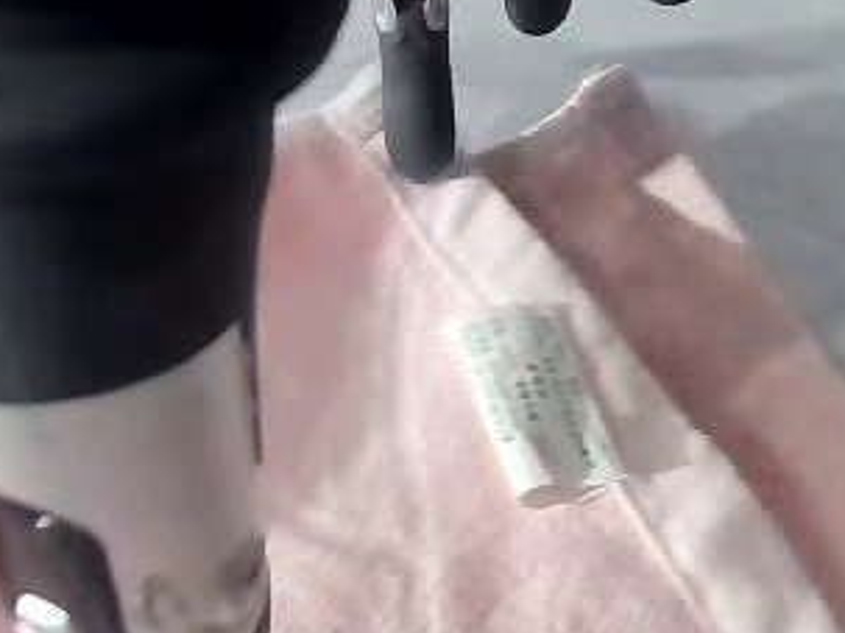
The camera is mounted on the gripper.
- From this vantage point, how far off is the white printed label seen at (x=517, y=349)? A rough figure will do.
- It's about 0.18 m away.
